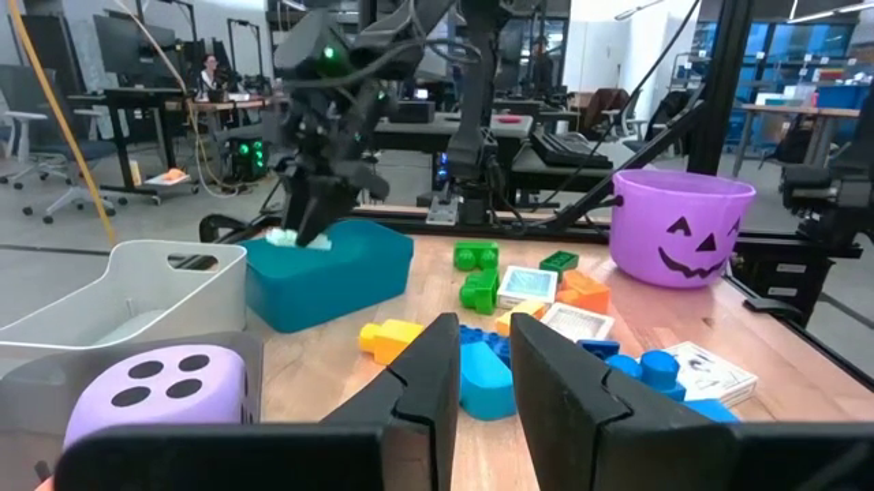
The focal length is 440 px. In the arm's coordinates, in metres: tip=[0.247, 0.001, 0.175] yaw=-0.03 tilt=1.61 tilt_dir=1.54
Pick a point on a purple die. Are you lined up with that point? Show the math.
Purple die: at (178, 383)
Going straight down, the gripper lands: below the image
Gap right in the image ≈ -0.153 m
Gap up in the image ≈ 0.110 m
Image right, in the arm's axes = (cos(yaw), sin(yaw)) = (cos(-0.03), sin(-0.03)) = (1.000, -0.030)
Image up, in the arm's axes = (-sin(yaw), cos(yaw)) = (0.030, 1.000)
Move = gap right · image right + gap up · image up = -0.153 · (1.000, -0.030) + 0.110 · (0.030, 1.000) = (-0.150, 0.115) m
Goal = tip + move = (0.247, 0.001) + (-0.150, 0.115) = (0.097, 0.116) m
Distance to move = √((-0.150)² + 0.115²) = 0.189 m
Lined up (within 0.02 m)? 0.189 ≥ 0.02, so no
